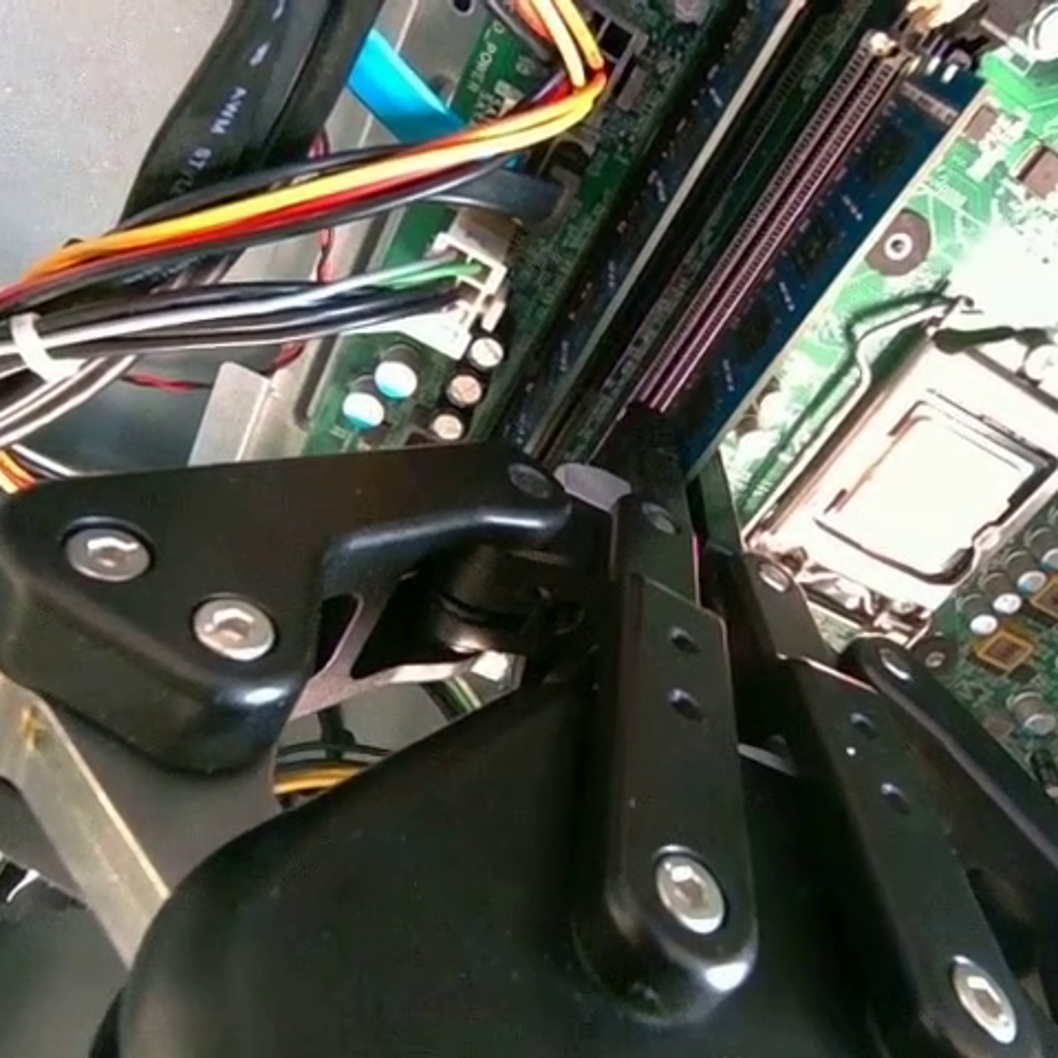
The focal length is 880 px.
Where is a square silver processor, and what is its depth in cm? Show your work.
Location: (959, 450)
Edge pixels: (840, 575), (1026, 381)
Size in the image = sqrt((1026 - 840)^2 + (575 - 381)^2) = 269 px
True size ≈ 5.5 cm
Depth = focal length * true size / size in the image = 880 * 5.5 / 269 = 18.0 cm
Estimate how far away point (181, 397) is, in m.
0.19
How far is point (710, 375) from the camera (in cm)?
15.6
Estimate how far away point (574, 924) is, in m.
0.07
